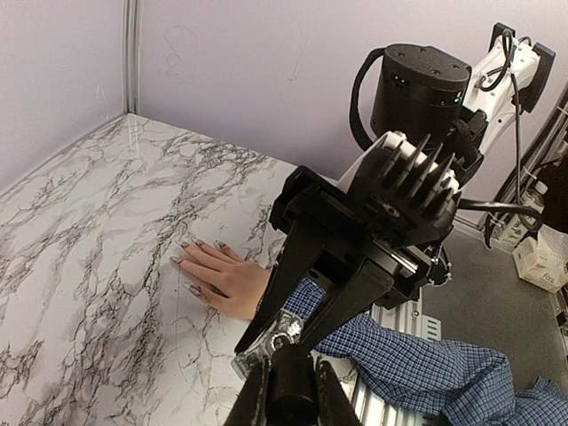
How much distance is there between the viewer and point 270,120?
674 mm

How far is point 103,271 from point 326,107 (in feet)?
1.745

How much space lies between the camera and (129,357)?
0.297 meters

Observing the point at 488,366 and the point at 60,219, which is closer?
the point at 488,366

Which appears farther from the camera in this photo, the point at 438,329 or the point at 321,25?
the point at 321,25

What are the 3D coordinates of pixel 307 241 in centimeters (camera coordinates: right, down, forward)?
(0.9, 1.2, 15.6)

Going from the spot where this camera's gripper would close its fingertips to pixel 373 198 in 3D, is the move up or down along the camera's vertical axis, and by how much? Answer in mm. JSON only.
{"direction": "up", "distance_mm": 60}

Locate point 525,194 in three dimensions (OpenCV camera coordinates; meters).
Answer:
(0.568, -0.058, 0.566)

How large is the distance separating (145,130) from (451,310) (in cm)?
76.9

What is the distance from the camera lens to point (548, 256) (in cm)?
51.1

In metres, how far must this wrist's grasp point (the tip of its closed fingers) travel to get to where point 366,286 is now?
0.067

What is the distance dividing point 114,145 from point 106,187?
0.154 metres

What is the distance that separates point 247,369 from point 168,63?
2.479 feet

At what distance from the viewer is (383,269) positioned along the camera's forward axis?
0.491ft

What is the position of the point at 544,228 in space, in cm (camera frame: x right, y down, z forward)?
(60.8, 2.3, 53.7)

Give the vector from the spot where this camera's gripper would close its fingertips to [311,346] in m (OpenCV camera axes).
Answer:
(0.010, 0.010, 0.046)

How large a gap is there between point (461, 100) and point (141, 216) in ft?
1.543

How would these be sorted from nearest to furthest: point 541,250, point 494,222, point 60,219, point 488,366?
point 488,366, point 60,219, point 541,250, point 494,222

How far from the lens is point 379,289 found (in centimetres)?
14.5

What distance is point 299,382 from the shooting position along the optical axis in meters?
0.077

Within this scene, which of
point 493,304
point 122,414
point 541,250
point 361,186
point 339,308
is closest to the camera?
point 361,186

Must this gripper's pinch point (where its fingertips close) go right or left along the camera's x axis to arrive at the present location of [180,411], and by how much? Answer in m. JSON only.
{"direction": "left", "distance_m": 0.121}

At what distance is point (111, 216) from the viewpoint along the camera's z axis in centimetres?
44.4

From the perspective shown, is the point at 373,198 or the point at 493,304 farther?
the point at 493,304

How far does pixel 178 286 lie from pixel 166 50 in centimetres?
59.1

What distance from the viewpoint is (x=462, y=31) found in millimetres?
435

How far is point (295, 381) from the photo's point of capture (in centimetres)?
7.7
